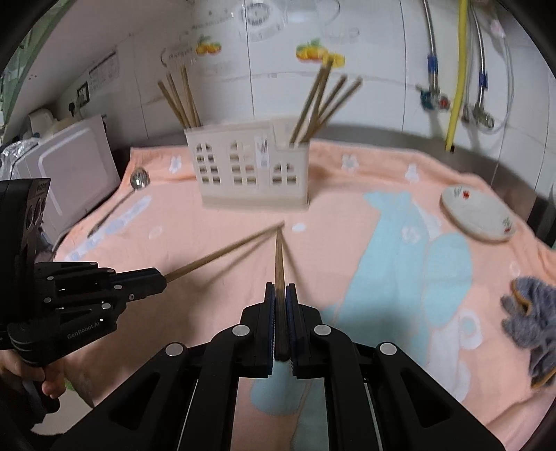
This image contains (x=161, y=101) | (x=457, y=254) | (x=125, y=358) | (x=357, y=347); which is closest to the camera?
(x=357, y=347)

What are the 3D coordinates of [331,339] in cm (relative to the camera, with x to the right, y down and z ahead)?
(2.1, 3.9, 7.3)

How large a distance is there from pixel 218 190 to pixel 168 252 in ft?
0.432

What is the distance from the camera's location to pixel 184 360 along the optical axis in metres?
0.061

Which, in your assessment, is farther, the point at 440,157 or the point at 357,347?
the point at 440,157

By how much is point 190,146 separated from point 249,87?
209 millimetres

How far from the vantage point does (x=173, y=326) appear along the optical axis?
0.189 m

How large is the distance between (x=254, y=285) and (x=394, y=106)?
437 mm

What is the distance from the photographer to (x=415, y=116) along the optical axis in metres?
0.335

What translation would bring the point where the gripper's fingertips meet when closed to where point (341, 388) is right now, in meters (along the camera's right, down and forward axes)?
(0.018, 0.009, -0.079)

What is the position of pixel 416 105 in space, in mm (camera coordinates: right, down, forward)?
(297, -278, 319)

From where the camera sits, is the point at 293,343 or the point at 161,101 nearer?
the point at 293,343

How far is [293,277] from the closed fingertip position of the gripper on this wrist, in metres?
0.110

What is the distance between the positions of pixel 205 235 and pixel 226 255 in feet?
0.201

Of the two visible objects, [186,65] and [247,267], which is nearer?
[247,267]

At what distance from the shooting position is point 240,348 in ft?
0.238

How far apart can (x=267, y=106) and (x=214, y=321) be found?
1.380ft

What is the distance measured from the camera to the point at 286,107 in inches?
15.55

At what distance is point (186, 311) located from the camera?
0.669 feet

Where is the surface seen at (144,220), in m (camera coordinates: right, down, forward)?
(-0.257, -0.030, 0.355)

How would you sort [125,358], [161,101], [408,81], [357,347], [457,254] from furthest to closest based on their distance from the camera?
[161,101]
[408,81]
[457,254]
[125,358]
[357,347]

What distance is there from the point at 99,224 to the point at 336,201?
0.509m

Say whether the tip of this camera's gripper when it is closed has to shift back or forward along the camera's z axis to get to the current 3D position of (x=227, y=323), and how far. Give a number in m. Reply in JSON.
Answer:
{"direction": "forward", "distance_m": 0.065}

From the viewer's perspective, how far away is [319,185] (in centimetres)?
41.0

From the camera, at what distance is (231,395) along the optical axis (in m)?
0.051

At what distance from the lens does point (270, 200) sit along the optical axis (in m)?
0.336

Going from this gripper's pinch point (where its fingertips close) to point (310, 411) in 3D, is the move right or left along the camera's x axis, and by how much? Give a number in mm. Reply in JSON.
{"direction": "right", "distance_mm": 25}
